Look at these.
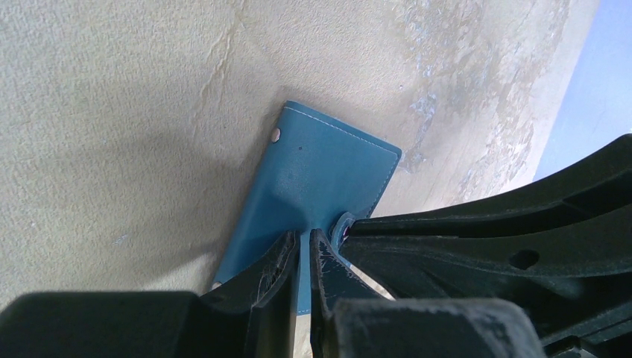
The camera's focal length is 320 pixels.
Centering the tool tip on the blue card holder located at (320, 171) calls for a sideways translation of eight millimetres to the right.
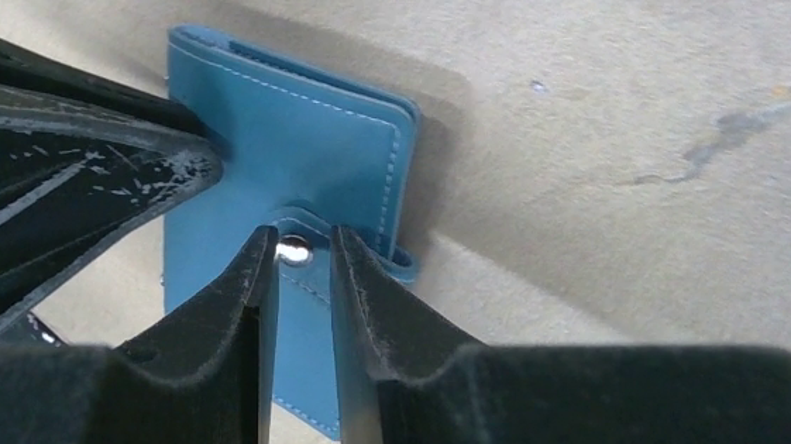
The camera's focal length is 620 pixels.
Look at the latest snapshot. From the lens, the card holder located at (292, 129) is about one hundred fifty-one millimetres away.
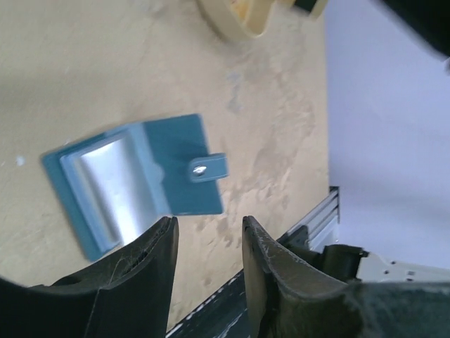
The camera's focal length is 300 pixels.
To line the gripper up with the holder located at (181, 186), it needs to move thirty-five millimetres to the left.
